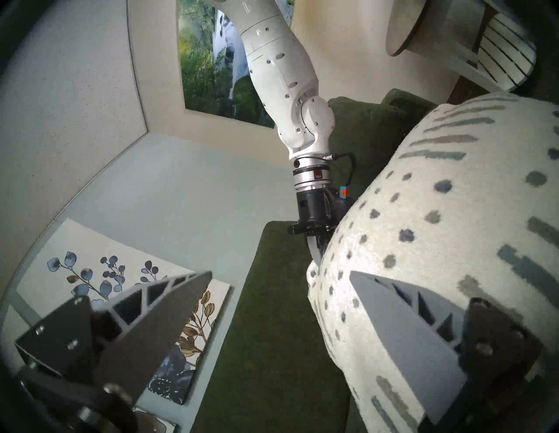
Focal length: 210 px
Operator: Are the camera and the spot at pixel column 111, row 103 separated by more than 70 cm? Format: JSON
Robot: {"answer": true}
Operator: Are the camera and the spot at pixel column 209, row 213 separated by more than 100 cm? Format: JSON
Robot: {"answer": true}
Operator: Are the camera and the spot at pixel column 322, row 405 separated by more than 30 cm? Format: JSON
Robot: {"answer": true}
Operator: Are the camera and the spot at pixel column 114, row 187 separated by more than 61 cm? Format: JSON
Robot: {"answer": true}
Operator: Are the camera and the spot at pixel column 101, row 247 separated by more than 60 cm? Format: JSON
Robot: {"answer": true}
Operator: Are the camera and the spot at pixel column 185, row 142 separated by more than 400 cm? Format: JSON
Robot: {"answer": false}
